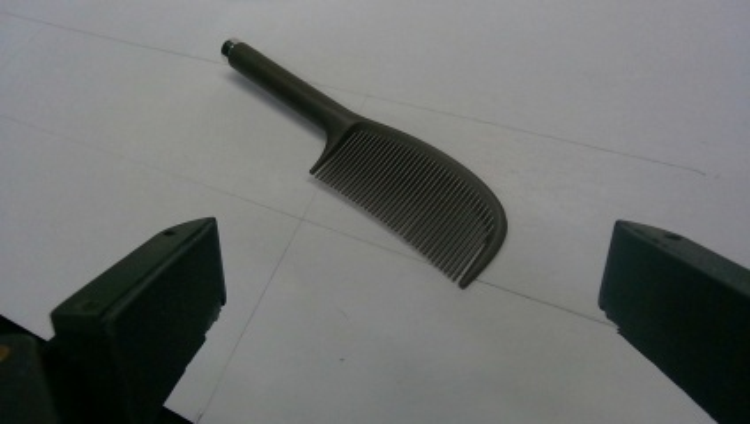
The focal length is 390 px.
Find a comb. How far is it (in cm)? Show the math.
Position in the image: (407, 182)
Opposite edges: (331, 186), (378, 124)
Size in pixels = sqrt((378 - 331)**2 + (186 - 124)**2) = 78 px
Physical size ~ 4.5 cm
Distance = focal length * physical size / size in pixels = 390 * 4.5 / 78 = 22.5 cm
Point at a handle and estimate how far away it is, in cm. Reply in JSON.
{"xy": [315, 106], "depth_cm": 23.0}
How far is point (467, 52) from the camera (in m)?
0.251
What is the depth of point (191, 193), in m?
0.231
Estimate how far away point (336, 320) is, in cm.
18.8
